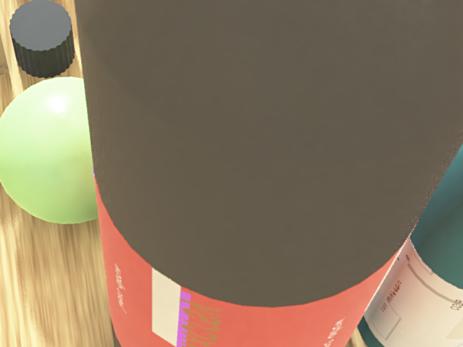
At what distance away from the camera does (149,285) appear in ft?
0.89

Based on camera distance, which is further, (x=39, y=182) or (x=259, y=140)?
(x=39, y=182)

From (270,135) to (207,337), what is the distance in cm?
11.5

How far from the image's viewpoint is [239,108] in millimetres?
180

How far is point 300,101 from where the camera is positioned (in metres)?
0.18

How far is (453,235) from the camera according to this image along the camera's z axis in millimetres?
308

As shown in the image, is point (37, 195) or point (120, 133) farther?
point (37, 195)

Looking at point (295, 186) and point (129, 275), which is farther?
point (129, 275)

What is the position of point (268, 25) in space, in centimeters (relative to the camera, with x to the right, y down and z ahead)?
(0.6, -2.4, 17.0)

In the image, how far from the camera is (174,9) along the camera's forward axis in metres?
0.18

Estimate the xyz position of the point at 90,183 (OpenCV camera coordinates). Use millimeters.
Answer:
(-52, 4, 387)

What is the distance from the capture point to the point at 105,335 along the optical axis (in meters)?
0.41

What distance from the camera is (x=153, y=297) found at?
0.28m

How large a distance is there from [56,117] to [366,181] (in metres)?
0.21

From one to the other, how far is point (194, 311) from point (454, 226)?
0.09 m

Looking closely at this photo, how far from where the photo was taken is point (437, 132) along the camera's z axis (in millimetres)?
189

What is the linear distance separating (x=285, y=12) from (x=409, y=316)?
0.707 ft
